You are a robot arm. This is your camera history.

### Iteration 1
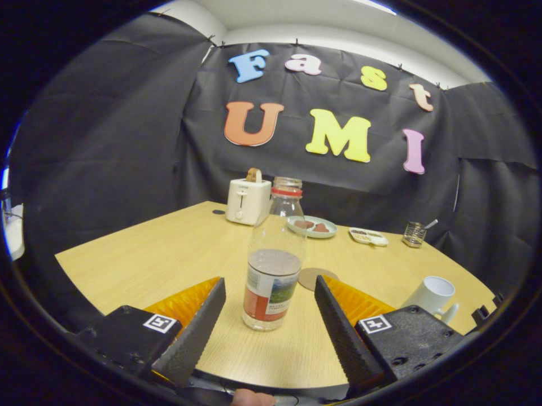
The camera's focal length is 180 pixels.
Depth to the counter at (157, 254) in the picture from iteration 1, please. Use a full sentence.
The distance between the lens and the counter at (157, 254) in the picture from iteration 1 is 337 mm.

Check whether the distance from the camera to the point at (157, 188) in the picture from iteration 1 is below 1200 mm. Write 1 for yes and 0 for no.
1


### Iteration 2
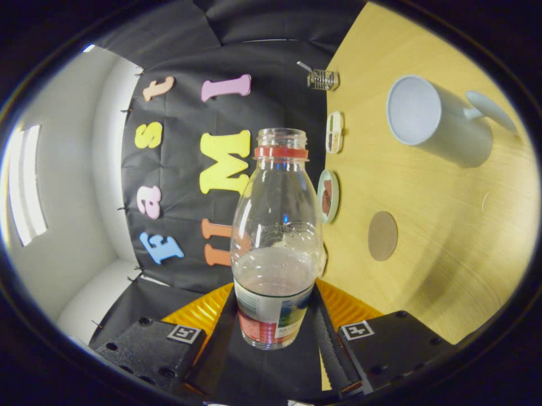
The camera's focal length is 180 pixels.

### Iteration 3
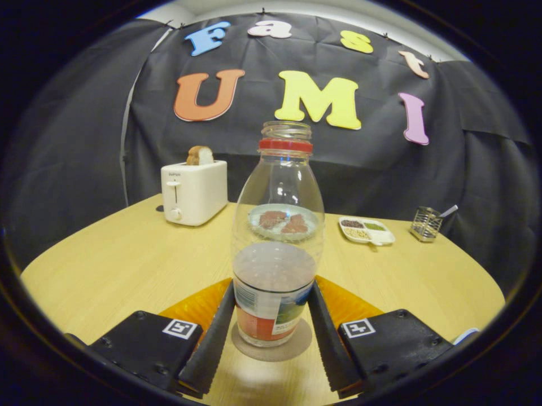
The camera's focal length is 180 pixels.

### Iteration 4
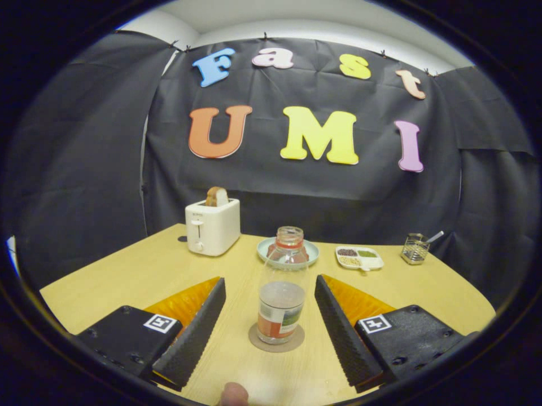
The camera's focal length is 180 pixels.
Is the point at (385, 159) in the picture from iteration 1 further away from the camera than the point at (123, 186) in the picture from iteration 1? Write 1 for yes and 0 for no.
1

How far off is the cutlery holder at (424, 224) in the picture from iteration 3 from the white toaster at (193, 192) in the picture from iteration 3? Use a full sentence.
Measured in 3D, the distance from the white toaster at (193, 192) in the picture from iteration 3 to the cutlery holder at (424, 224) in the picture from iteration 3 is 658 mm.

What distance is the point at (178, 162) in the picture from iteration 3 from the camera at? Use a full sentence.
The point at (178, 162) in the picture from iteration 3 sits 673 mm from the camera.

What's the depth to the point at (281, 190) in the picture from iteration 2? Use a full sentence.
From the lens, the point at (281, 190) in the picture from iteration 2 is about 93 mm away.

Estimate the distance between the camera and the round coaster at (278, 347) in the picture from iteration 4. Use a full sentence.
The z-distance from the camera to the round coaster at (278, 347) in the picture from iteration 4 is 203 mm.

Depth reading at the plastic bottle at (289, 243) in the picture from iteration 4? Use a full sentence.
The estimated depth of the plastic bottle at (289, 243) in the picture from iteration 4 from the camera is 178 mm.

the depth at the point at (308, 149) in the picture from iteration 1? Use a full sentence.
The point at (308, 149) in the picture from iteration 1 has a depth from the camera of 886 mm.

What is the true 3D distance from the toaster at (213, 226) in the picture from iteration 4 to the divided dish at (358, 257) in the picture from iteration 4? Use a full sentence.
Measured in 3D, the distance from the toaster at (213, 226) in the picture from iteration 4 to the divided dish at (358, 257) in the picture from iteration 4 is 453 mm.

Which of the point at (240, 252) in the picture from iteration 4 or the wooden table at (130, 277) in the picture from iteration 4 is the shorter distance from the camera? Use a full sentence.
Comparing the point at (240, 252) in the picture from iteration 4 with the wooden table at (130, 277) in the picture from iteration 4, the nearer to the camera is the wooden table at (130, 277) in the picture from iteration 4.

